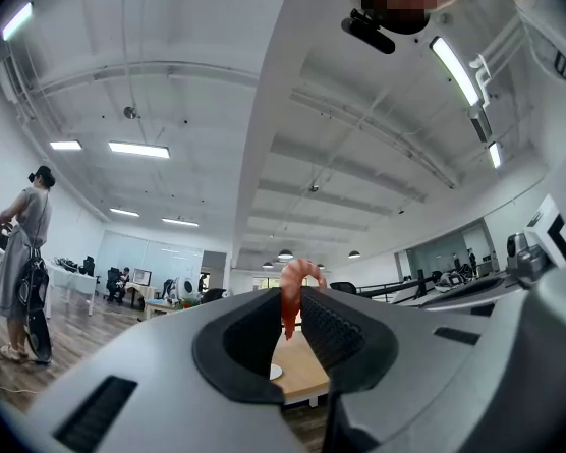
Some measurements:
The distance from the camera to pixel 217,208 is 16.7 ft.
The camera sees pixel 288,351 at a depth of 2.4 ft.
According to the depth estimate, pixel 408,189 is 13.0 ft from the camera.
